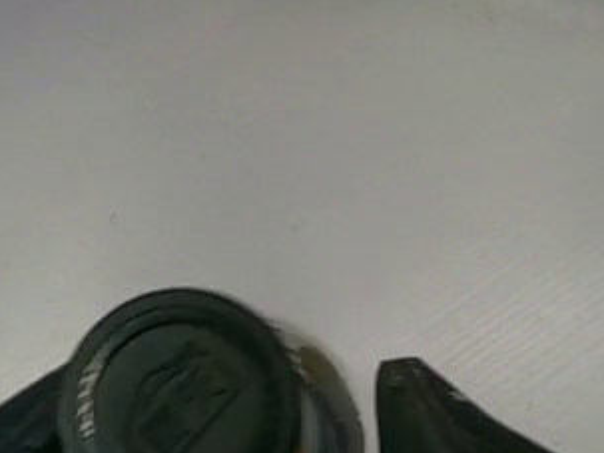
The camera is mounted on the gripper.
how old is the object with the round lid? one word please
unknown
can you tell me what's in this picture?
a round, dark-lidded object sits at the bottom of the view on a plain pale surface, with dark gripper-like parts on either side of it.
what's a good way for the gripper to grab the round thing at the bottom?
grip it gently by its sides
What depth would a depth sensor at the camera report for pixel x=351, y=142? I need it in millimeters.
376
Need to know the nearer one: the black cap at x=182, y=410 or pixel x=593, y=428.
black cap at x=182, y=410
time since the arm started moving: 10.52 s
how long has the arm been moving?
10.52 s
